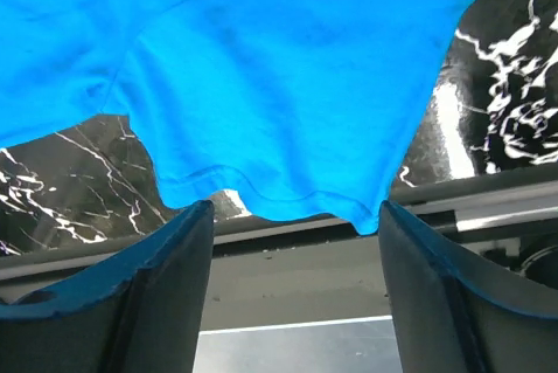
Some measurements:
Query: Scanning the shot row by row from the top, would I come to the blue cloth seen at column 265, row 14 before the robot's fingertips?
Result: yes
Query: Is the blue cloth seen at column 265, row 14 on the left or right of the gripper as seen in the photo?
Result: left
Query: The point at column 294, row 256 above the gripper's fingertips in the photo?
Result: no
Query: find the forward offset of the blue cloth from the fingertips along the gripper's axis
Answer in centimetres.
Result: 9.2
